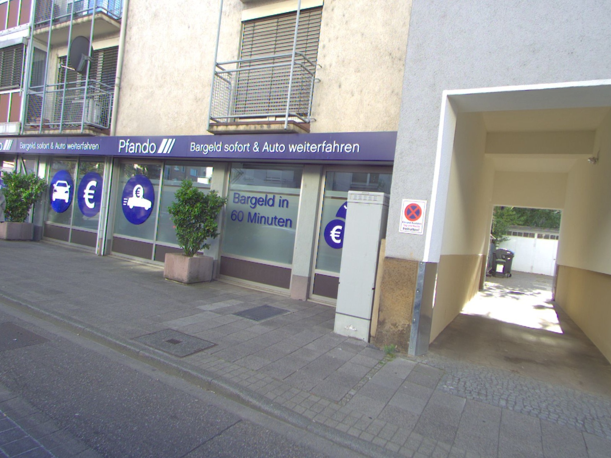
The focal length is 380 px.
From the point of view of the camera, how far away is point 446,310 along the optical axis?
6.10 meters

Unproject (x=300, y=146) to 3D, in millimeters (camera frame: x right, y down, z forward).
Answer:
(-82, -1364, 6526)

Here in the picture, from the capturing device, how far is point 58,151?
400 inches

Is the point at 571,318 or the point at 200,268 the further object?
the point at 571,318

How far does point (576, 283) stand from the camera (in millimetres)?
9038

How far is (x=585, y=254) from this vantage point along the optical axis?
7905 millimetres

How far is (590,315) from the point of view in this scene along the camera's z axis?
7.08 meters

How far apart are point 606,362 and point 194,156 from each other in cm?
776

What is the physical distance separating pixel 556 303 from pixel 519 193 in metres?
3.74

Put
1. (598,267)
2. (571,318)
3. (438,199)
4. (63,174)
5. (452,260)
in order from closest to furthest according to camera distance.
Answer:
(438,199) < (452,260) < (598,267) < (571,318) < (63,174)

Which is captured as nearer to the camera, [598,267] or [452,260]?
[452,260]

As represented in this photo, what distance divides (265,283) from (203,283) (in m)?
1.24

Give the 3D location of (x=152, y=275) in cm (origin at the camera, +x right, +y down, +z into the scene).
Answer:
(-316, 93, 781)

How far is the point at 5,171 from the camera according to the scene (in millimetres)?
12708

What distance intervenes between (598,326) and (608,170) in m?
2.70

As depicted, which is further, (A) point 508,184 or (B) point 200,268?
(A) point 508,184

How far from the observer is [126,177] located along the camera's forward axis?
1002cm

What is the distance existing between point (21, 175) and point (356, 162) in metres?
10.0

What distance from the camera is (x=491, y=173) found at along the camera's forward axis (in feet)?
37.5

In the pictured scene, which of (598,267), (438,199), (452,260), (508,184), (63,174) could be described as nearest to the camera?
(438,199)

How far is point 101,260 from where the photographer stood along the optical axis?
30.4ft

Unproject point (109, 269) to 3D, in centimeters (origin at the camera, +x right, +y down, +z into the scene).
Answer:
(-414, 82, 802)

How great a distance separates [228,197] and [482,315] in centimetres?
583
